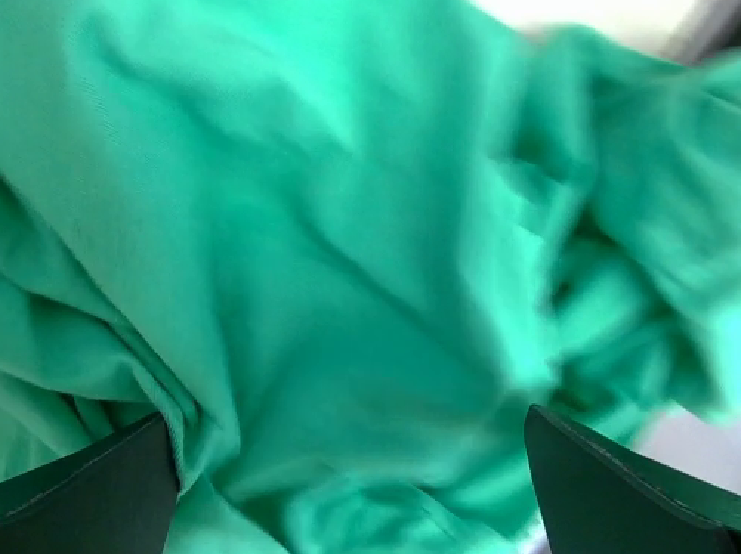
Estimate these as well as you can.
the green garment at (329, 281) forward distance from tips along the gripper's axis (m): 0.036
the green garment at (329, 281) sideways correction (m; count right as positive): -0.007
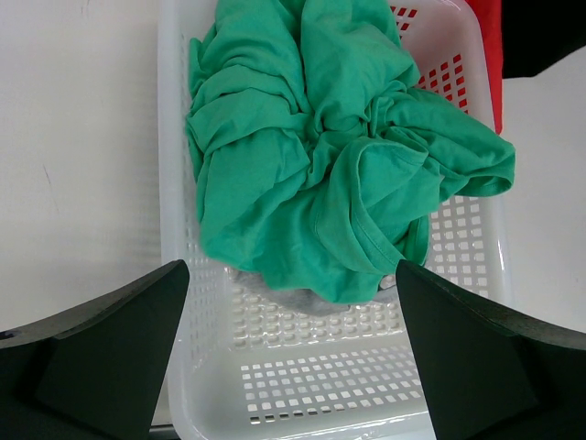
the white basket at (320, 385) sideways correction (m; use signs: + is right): +0.022
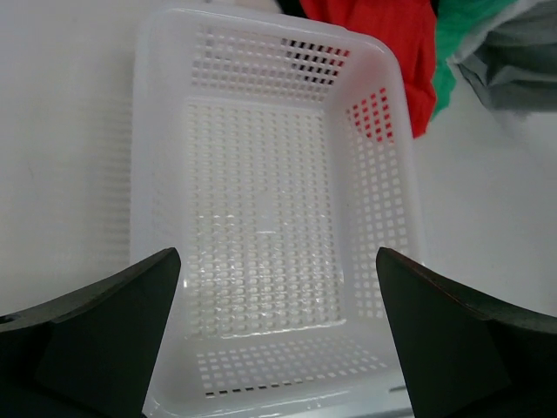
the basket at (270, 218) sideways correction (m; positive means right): -0.011
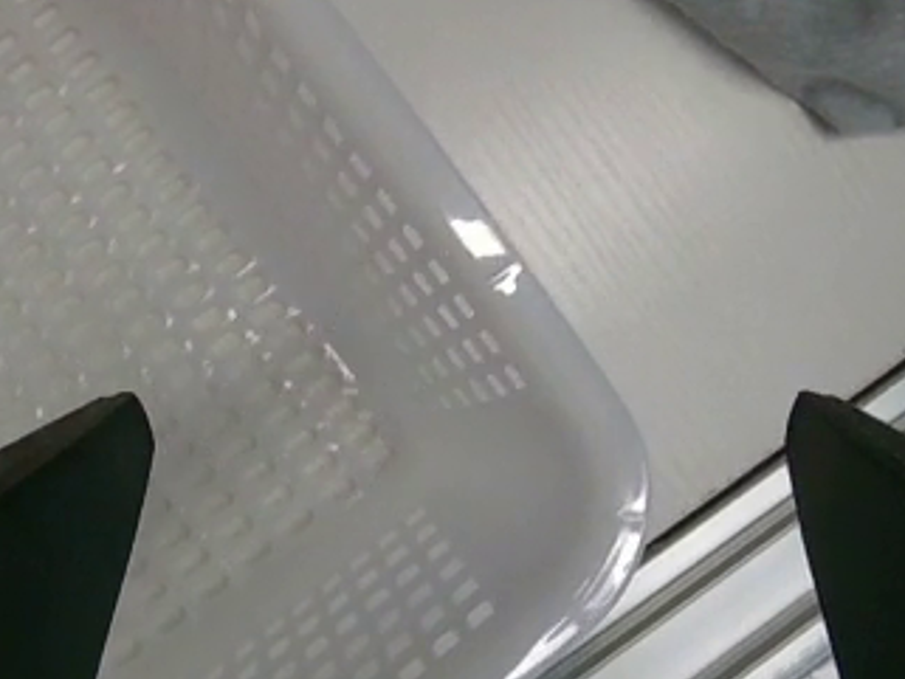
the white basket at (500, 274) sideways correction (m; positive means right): +0.007
